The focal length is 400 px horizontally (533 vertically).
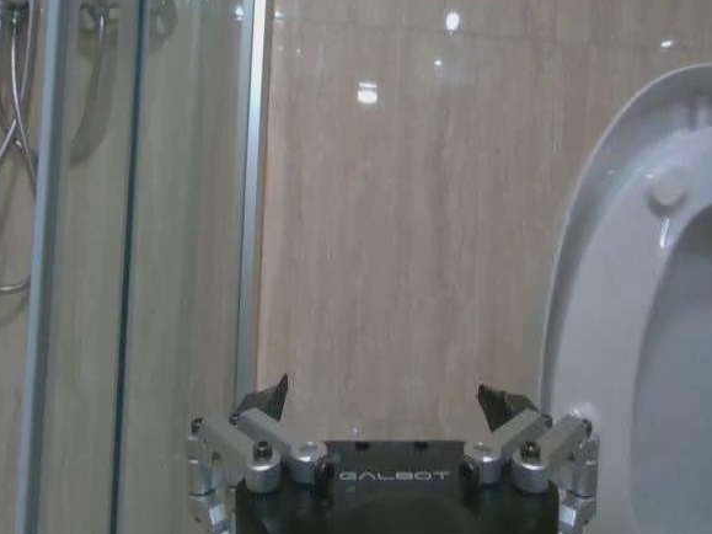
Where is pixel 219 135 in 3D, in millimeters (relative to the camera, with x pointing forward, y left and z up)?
(722, 244, 175)

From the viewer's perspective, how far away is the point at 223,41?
2.433 feet

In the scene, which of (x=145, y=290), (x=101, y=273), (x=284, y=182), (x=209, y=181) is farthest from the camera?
(x=284, y=182)

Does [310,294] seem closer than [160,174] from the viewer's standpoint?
No

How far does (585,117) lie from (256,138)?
668mm

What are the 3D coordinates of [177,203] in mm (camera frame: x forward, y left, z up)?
(537, 236, 63)

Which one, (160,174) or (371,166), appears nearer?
(160,174)

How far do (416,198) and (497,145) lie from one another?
0.186m

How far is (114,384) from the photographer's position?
16.08 inches

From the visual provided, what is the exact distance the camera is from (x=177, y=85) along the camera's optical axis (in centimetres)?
52.4

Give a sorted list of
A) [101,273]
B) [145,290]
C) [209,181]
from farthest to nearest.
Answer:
[209,181] → [145,290] → [101,273]

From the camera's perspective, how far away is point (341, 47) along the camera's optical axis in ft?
2.733

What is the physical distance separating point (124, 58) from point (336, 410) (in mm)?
544

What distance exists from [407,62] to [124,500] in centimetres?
73.2

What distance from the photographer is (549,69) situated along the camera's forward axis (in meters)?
0.817

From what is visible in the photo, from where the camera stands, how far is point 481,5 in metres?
0.832

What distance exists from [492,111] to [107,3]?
66.7cm

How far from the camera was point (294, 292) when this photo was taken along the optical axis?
2.589ft

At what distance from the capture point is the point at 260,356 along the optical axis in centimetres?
77.8

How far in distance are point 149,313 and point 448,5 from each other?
2.373ft

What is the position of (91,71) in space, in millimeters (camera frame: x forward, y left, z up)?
(379, 245, 136)

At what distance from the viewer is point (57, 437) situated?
1.148 ft
